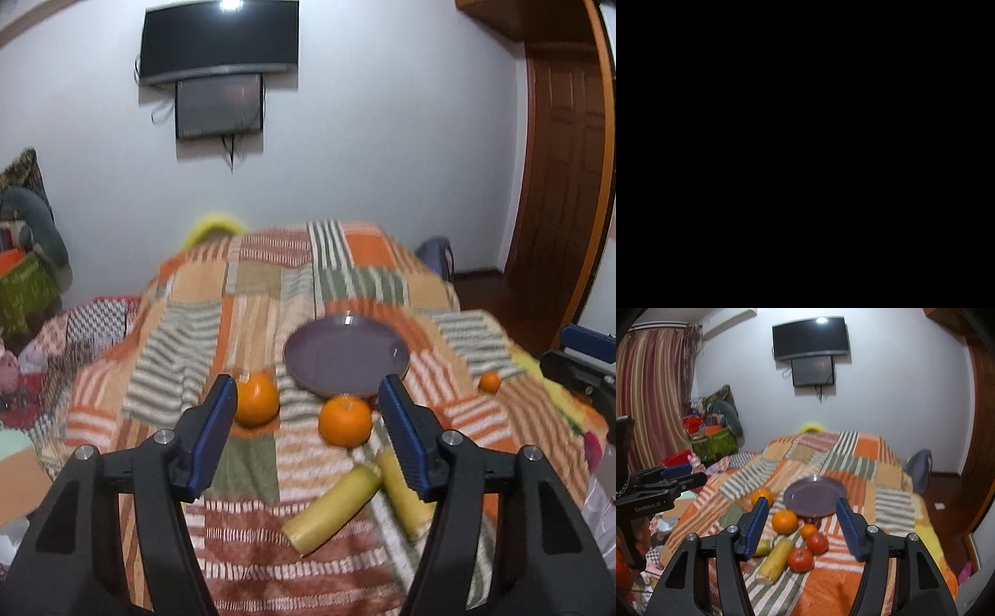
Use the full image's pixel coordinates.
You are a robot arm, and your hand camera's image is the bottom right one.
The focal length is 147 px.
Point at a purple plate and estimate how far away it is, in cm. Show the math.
Location: (815, 496)
Endpoints: (783, 496), (846, 496)
Span in pixels = 846 − 783 = 63 px
Real span ≈ 19.2 cm
Distance from the camera = focal length × real span ÷ span in pixels = 147 × 19.2 ÷ 63 = 44.8 cm
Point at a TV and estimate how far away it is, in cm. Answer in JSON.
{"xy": [810, 339], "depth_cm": 99.7}
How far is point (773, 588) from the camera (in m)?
0.19
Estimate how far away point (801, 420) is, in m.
1.48
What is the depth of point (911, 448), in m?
1.27
